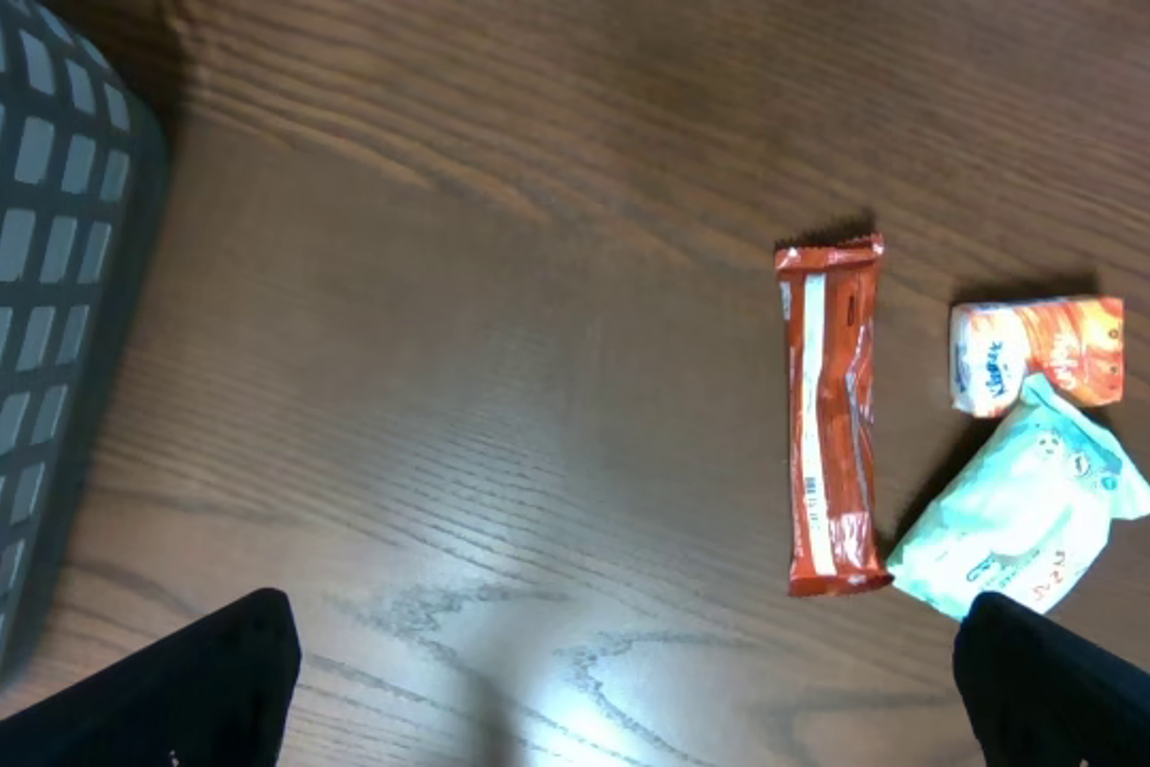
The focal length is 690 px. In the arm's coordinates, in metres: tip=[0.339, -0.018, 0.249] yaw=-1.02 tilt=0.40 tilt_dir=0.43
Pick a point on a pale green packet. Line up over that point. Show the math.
Pale green packet: pixel (1006, 535)
Where the gripper would land: (596, 418)
Error right in the image ≈ 0.194 m
Error up in the image ≈ -0.050 m
Image right, in the arm's axes = (cos(yaw), sin(yaw)) = (cos(-1.02), sin(-1.02)) = (0.523, -0.852)
Image up, in the arm's axes = (-sin(yaw), cos(yaw)) = (0.852, 0.523)
Move = error right × image right + error up × image up = 0.194 × (0.523, -0.852) + (-0.050) × (0.852, 0.523) = (0.059, -0.191) m
Target = tip + move = (0.339, -0.018) + (0.059, -0.191) = (0.398, -0.209) m
Distance to move = √(0.059² + (-0.191)²) = 0.200 m
Lined up already (within 0.02 m)? 0.200 ≥ 0.02, so no
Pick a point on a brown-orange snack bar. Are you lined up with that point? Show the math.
Brown-orange snack bar: pixel (829, 275)
Where the gripper would land: (596, 418)
Error right in the image ≈ 0.114 m
Error up in the image ≈ 0.073 m
Image right, in the arm's axes = (cos(yaw), sin(yaw)) = (cos(-1.02), sin(-1.02)) = (0.523, -0.852)
Image up, in the arm's axes = (-sin(yaw), cos(yaw)) = (0.852, 0.523)
Move = error right × image right + error up × image up = 0.114 × (0.523, -0.852) + 0.073 × (0.852, 0.523) = (0.122, -0.059) m
Target = tip + move = (0.339, -0.018) + (0.122, -0.059) = (0.461, -0.077) m
Distance to move = √(0.122² + (-0.059)²) = 0.136 m
Lined up (within 0.02 m)? 0.136 ≥ 0.02, so no
